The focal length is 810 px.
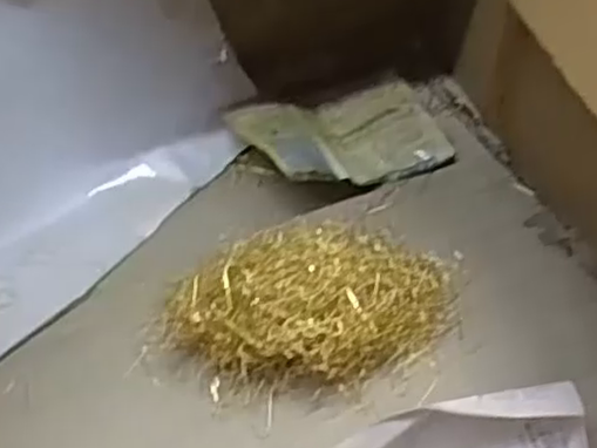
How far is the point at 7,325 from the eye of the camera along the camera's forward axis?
2.167 feet

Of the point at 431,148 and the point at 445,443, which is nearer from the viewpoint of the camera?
the point at 445,443

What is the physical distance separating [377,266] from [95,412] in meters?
0.241

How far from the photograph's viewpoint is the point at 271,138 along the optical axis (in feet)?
2.385

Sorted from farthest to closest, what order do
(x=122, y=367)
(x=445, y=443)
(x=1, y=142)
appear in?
(x=1, y=142) > (x=122, y=367) > (x=445, y=443)

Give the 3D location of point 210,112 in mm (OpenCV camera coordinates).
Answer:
(-85, -108, 789)

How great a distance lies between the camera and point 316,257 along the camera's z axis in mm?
623

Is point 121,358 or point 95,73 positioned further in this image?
point 95,73

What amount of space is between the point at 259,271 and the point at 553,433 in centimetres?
23.7

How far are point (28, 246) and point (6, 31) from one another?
0.183 meters

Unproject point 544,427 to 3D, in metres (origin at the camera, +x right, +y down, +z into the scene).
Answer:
(0.172, 0.142, 0.567)

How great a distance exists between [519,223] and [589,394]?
0.183 m

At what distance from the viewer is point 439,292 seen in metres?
0.658

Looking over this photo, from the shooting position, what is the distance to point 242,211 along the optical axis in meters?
0.737

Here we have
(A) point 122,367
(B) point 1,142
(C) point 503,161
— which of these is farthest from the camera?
(C) point 503,161

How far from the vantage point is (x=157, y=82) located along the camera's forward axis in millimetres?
761

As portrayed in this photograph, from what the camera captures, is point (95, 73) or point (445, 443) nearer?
point (445, 443)

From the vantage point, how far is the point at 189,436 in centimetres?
60.2

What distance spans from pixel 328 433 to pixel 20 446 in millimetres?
226

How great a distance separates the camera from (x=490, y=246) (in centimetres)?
71.6

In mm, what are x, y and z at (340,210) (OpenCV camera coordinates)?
(38, -12, 733)

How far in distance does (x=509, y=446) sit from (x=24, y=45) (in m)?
0.502

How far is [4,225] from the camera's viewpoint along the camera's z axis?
0.734 metres
